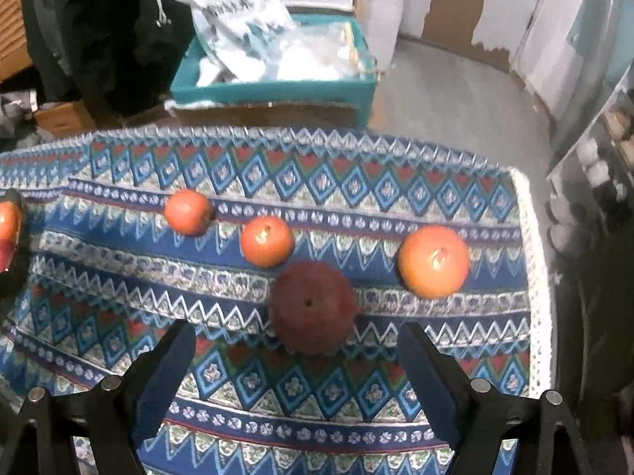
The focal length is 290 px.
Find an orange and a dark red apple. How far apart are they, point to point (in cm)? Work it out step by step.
Orange: at (434, 257), depth ~ 21.8 cm
Dark red apple: at (312, 301), depth ~ 20.4 cm
Gap across the image ~ 10.6 cm
Depth gap = 21.8 - 20.4 = 1.4 cm
Total distance = sqrt(gap across the image**2 + depth gap**2) = sqrt(10.6**2 + 1.4**2) = 10.7 cm
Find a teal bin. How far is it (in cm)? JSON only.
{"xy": [356, 92], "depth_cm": 41.4}
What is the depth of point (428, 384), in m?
0.080
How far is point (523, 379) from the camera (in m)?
0.196
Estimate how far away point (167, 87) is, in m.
0.717
